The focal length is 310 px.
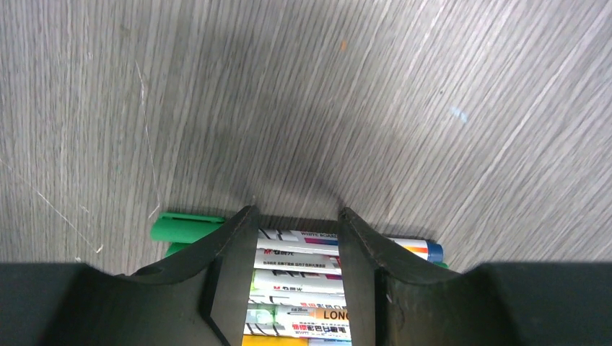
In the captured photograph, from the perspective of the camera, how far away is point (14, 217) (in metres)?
0.172

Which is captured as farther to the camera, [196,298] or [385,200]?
[385,200]

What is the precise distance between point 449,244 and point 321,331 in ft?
0.254

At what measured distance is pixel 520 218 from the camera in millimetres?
141

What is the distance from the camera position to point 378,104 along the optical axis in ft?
0.418

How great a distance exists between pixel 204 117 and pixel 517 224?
0.493 ft

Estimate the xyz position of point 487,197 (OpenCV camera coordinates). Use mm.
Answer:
(83, 9, 139)

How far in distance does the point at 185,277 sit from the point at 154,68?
101 millimetres

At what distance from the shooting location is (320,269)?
151mm

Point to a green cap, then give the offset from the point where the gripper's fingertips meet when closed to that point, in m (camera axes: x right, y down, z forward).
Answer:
(184,227), offset (-0.056, 0.007, 0.007)

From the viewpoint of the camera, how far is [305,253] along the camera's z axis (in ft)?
0.499

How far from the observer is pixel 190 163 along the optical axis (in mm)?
148

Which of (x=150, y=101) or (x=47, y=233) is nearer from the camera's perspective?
(x=150, y=101)

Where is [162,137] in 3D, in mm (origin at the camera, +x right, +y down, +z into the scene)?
(-65, -18, 144)

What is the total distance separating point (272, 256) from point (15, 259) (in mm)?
161

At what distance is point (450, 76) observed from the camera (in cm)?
12.0

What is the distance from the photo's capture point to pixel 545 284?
0.109 feet

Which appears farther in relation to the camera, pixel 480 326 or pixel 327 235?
pixel 327 235
